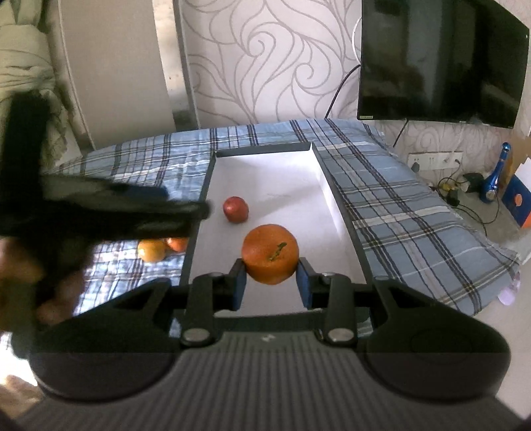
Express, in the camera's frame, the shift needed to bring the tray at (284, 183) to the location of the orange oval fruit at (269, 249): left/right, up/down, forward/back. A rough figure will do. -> 2 centimetres left / 6 centimetres down / 25 centimetres back
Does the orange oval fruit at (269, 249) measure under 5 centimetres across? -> yes
